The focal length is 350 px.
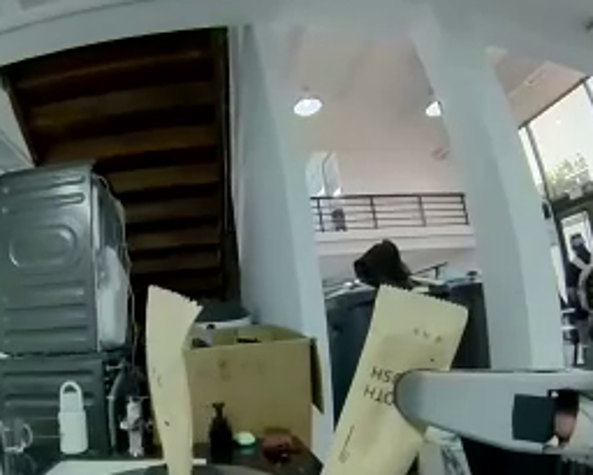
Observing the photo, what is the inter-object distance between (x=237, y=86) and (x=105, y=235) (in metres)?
1.34

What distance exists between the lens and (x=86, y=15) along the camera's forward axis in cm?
133.2

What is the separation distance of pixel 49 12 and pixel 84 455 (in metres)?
1.87

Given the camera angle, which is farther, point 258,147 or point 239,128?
point 239,128

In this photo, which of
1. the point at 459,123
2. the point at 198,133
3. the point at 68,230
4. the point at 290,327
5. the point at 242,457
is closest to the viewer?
the point at 242,457

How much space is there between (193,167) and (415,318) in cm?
241.0

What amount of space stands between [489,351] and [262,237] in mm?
1299

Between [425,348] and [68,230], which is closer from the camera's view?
[425,348]

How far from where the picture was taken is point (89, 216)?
1.29 m

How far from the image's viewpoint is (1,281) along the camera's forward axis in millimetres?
1109

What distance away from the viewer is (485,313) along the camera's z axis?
168.7 centimetres

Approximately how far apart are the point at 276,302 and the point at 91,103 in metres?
1.64

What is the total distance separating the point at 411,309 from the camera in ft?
0.65

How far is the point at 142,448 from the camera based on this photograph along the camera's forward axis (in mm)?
862

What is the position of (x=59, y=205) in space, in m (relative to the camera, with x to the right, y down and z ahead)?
(-0.994, -0.175, 1.268)

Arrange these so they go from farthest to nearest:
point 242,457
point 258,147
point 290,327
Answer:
point 258,147 > point 290,327 > point 242,457

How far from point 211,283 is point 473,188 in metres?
2.36

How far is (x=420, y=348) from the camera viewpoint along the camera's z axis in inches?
7.56

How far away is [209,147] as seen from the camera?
228.8 cm

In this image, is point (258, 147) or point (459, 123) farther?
point (258, 147)

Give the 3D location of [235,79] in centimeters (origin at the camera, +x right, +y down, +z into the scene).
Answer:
(-34.6, -101.9, 219.0)

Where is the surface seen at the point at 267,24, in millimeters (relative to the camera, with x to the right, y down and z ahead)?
(-91, -1106, 1743)

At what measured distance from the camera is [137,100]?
6.393ft
